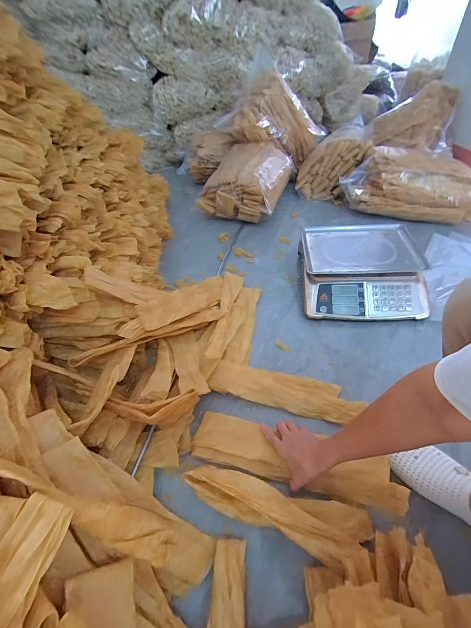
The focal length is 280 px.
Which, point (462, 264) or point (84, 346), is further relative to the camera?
point (462, 264)

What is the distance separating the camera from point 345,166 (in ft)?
3.717

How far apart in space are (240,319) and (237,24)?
1505mm

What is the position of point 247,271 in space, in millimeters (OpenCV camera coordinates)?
(40, -147, 955)

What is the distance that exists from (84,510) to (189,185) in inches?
53.03

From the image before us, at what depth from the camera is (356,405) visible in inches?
24.21

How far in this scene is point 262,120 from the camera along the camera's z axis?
1.198 m

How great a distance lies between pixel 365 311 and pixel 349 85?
1551mm

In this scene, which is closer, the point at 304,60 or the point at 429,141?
the point at 429,141

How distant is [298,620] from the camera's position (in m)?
0.454

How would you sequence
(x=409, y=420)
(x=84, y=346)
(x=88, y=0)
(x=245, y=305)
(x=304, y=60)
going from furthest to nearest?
1. (x=304, y=60)
2. (x=88, y=0)
3. (x=245, y=305)
4. (x=84, y=346)
5. (x=409, y=420)

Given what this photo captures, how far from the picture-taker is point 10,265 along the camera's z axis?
1.834 ft

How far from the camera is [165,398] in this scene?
57.2 cm

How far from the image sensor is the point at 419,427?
1.052 feet

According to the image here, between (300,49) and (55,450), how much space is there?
200.5cm

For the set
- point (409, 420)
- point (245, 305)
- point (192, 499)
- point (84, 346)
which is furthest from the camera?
point (245, 305)

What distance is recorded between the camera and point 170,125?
61.96 inches

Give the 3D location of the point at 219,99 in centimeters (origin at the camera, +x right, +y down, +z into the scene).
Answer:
(-8.9, -117.9, 151.8)

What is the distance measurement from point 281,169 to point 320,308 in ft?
2.355

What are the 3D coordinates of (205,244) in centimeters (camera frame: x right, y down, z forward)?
(-12.2, -28.8, 114.5)

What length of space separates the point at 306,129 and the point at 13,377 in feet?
4.762

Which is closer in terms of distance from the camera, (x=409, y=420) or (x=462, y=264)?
(x=409, y=420)

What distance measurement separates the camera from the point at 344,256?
0.829 metres
